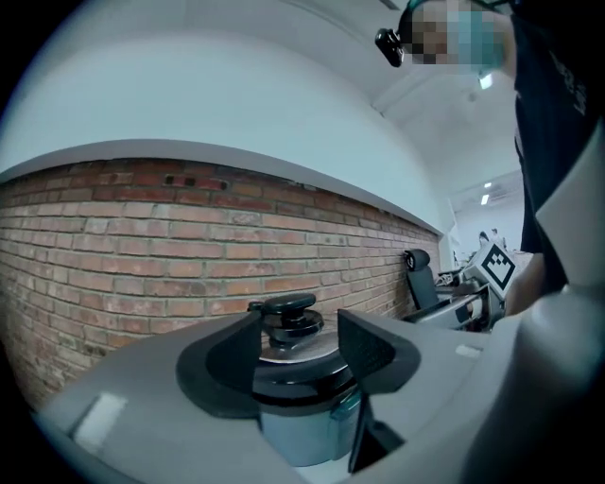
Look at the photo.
In camera coordinates, the surface at (x=398, y=208) has a depth of 84.4 cm.
A string stretched from the surface at (x=368, y=221) to the surface at (x=430, y=271) would measure 88.3 cm.
The estimated distance from the surface at (x=322, y=207) to the surface at (x=316, y=275) is 31.7 cm.
Weighing the surface at (x=208, y=315) against the surface at (x=264, y=112) for camera distance, the nearer is the surface at (x=208, y=315).
